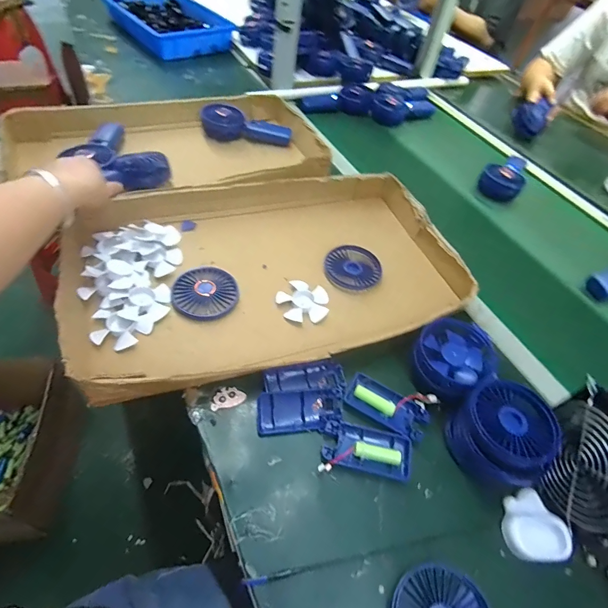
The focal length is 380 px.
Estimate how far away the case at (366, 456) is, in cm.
40.0
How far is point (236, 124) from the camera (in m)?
0.750
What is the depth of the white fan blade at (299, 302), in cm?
51.9
